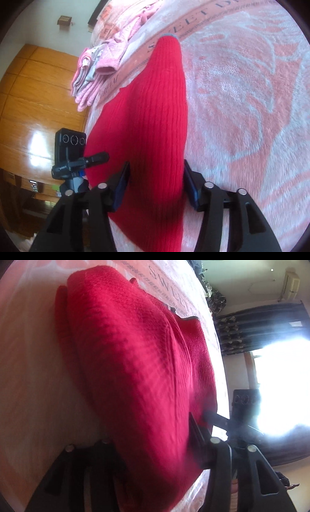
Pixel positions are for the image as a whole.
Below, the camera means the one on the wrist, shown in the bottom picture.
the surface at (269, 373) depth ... 170.6 centimetres
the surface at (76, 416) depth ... 7.2 centimetres
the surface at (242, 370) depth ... 204.6 centimetres
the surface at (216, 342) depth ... 64.6 centimetres
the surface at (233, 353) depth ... 210.9 centimetres
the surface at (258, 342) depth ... 175.4 centimetres
